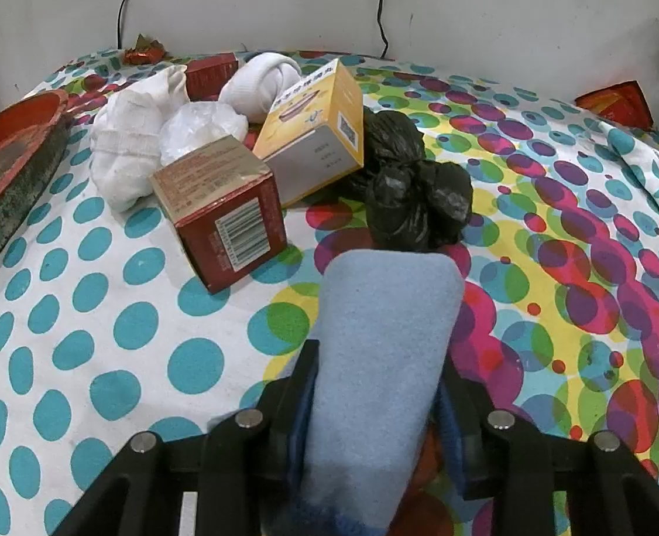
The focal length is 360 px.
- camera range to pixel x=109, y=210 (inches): 7.8
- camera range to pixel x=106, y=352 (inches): 5.5
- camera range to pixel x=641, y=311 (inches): 5.3
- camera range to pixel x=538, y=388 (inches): 4.7
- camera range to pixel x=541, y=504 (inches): 1.8
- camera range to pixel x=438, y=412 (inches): 3.5
